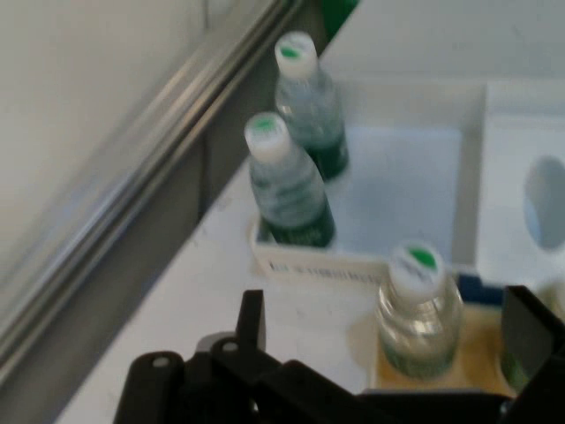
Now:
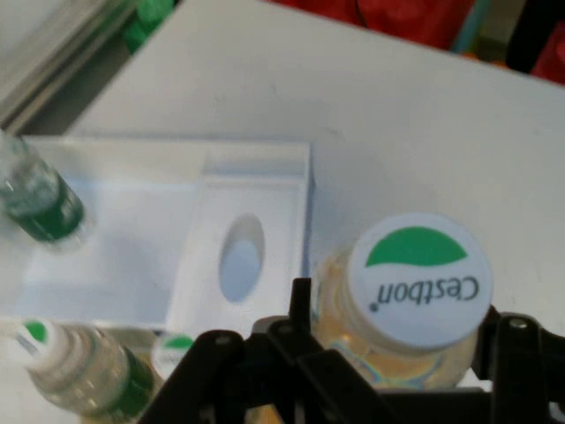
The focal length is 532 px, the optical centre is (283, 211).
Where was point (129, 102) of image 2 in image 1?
[369, 50]
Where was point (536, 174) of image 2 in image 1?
out of view
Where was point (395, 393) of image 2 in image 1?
on the gripper
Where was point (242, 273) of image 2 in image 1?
[526, 220]
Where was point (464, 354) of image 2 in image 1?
out of view
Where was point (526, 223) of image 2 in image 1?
out of view
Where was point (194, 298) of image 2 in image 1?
[501, 238]
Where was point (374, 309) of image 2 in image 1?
out of view
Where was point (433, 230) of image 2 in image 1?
out of view
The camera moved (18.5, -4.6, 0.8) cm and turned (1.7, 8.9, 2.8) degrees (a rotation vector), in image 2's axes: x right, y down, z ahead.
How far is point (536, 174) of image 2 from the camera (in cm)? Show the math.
Same point in image 1: out of view, so can't triangulate
Estimated depth: about 56.5 cm
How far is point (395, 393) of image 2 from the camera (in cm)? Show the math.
Same point in image 1: it moves with the camera, so can't triangulate
Estimated depth: about 11.0 cm
